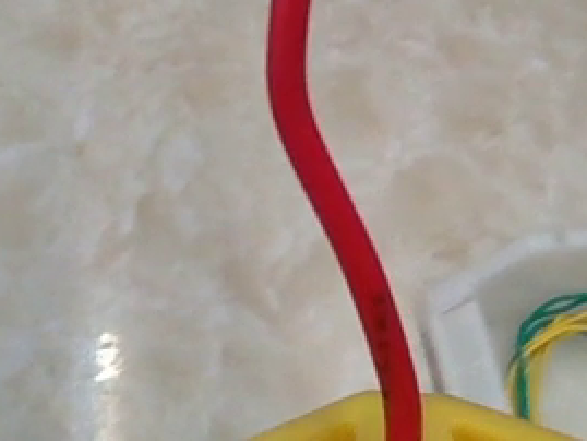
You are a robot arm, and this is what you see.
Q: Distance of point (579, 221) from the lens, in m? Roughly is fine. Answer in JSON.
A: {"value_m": 0.50}
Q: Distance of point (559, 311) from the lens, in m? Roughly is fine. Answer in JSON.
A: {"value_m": 0.43}
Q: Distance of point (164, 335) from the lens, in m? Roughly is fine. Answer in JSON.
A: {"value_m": 0.44}
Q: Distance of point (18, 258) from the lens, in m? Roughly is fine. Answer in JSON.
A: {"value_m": 0.45}
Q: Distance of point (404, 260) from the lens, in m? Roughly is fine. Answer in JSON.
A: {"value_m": 0.47}
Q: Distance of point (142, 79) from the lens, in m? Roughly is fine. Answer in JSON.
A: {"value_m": 0.52}
